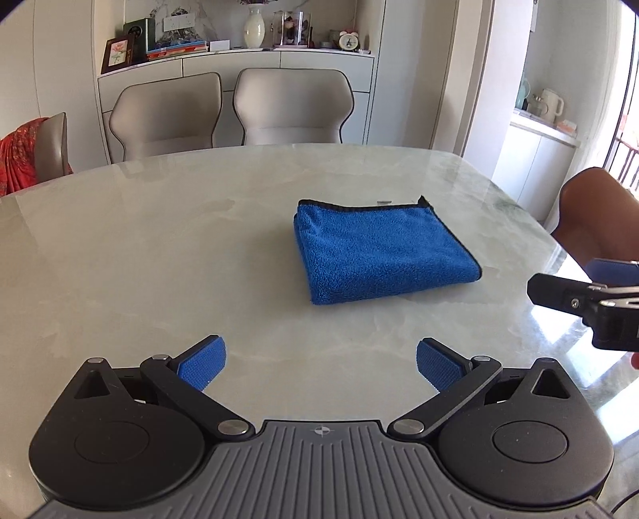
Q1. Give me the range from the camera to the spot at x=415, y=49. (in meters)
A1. 1.047 m

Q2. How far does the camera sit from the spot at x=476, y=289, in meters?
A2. 0.300 m

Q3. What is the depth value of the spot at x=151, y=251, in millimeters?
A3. 311 mm

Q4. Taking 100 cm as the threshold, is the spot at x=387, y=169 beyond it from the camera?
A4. no

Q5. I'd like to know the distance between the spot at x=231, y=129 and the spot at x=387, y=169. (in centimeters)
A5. 85.0 cm

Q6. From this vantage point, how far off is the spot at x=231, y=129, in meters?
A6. 1.098 m

